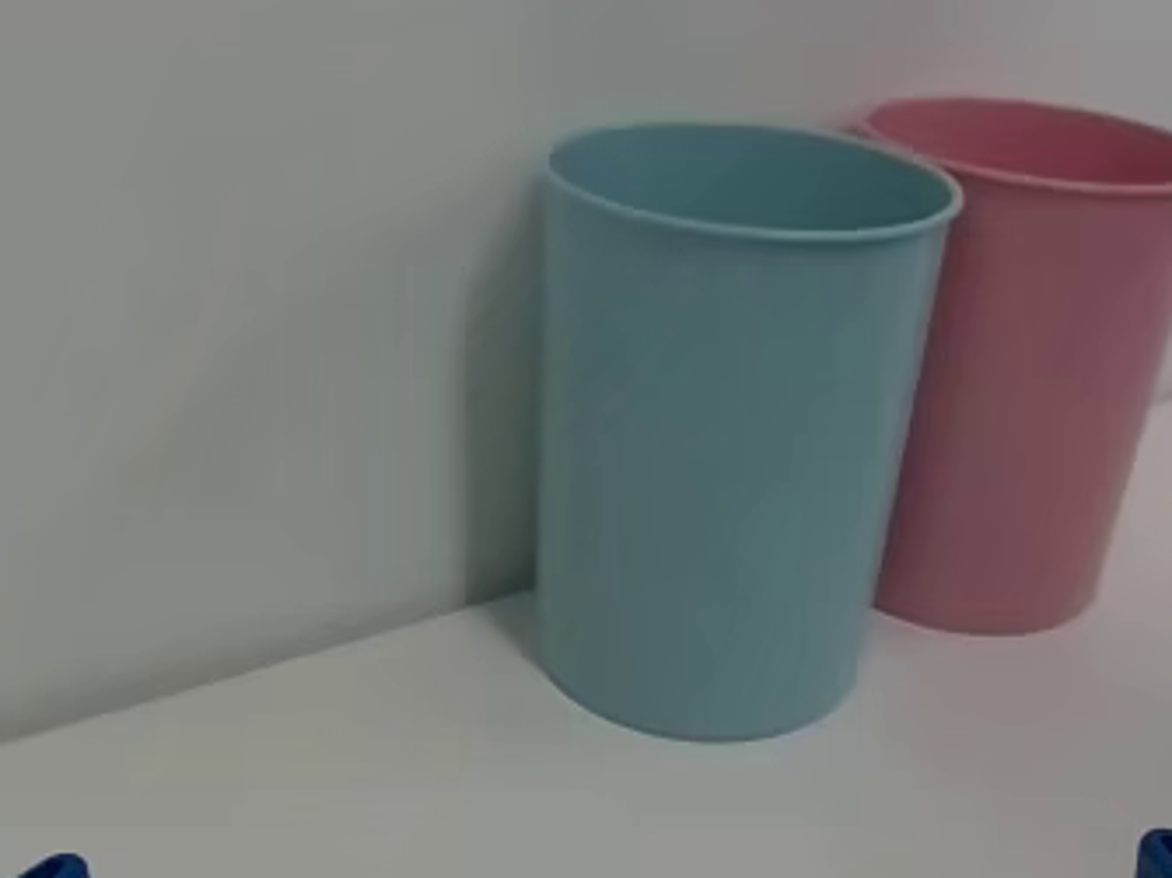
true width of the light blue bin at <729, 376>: 6 inches
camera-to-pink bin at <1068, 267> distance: 22 inches
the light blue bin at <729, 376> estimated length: 10 inches
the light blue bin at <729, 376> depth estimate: 19 inches
